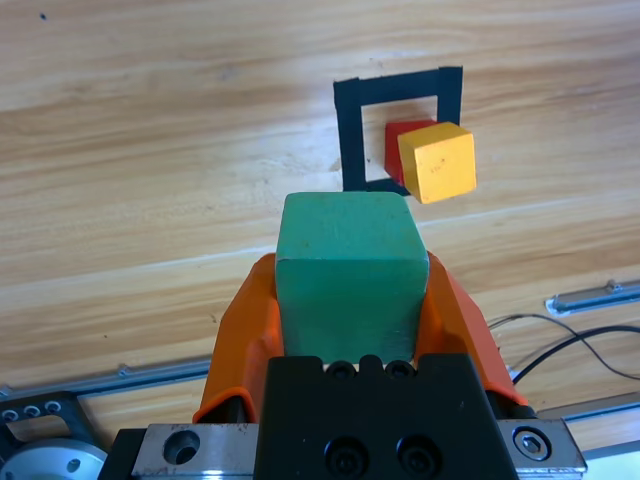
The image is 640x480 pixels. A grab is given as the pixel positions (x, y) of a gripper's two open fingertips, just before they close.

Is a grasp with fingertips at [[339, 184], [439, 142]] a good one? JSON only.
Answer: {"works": false, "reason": "finger_hits_object"}

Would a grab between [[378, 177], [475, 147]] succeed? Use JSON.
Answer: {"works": true}

